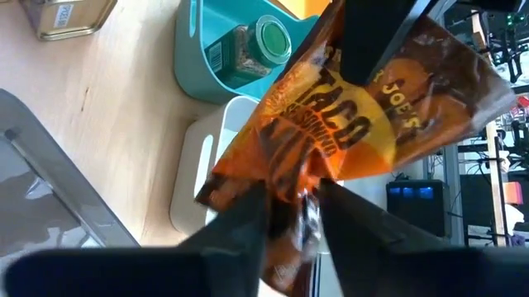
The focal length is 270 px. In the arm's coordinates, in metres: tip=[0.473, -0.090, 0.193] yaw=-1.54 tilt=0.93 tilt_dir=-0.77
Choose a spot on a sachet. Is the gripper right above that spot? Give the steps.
Sachet: pixel (347, 136)
Where the gripper would land: (289, 193)
Error right in the picture ≈ 0.012 m
Error up in the picture ≈ 0.023 m
Picture right, in the arm's axes = (cos(yaw), sin(yaw)) = (cos(-1.54), sin(-1.54)) = (0.031, -1.000)
Picture up, in the arm's axes = (-sin(yaw), cos(yaw)) = (1.000, 0.031)
Move = error right × picture right + error up × picture up = 0.012 × (0.031, -1.000) + 0.023 × (1.000, 0.031) = (0.023, -0.011) m
New position = tip + move = (0.473, -0.090) + (0.023, -0.011) = (0.496, -0.101) m
Length of the move = √(0.023² + (-0.011)²) = 0.025 m
Lined up (within 0.02 m)? 0.025 ≥ 0.02, so no
